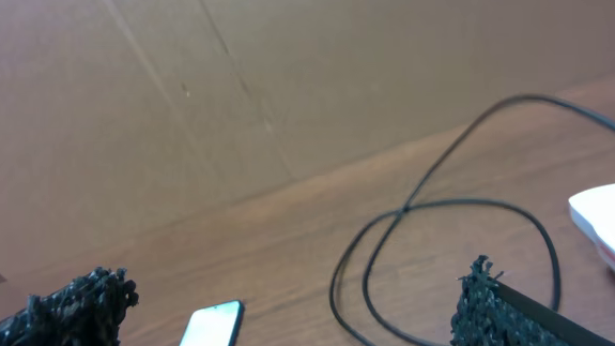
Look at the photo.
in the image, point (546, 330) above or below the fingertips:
below
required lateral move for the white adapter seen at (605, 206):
right
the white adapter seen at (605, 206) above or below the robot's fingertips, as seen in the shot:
above
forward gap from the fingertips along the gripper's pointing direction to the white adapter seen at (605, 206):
18.4 cm
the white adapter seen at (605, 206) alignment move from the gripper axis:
26.7 cm to the right, then 8.7 cm down
